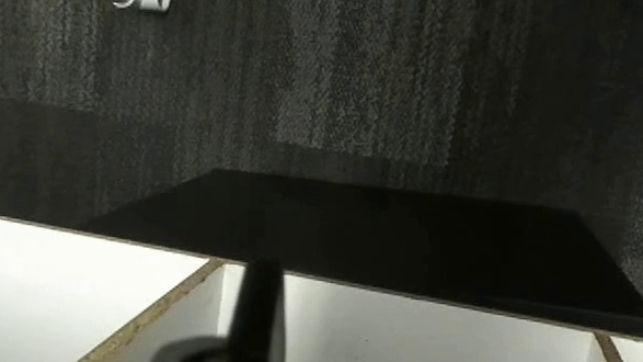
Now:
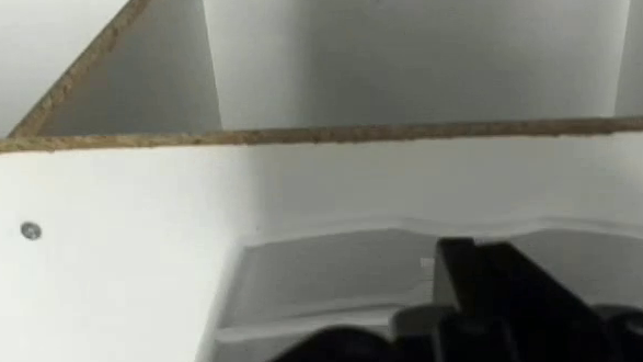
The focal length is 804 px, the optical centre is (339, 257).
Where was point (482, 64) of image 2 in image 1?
out of view
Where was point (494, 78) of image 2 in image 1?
out of view
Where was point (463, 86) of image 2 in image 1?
out of view
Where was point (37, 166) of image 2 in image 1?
out of view
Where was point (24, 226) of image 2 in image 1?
out of view
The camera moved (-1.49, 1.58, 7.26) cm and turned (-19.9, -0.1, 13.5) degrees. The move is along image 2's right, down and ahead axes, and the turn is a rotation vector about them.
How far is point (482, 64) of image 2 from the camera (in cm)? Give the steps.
Same point in image 1: out of view, so can't triangulate
Depth by eye ~ 56.8 cm
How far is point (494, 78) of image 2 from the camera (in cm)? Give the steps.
Same point in image 1: out of view, so can't triangulate
Depth by eye ~ 57.2 cm
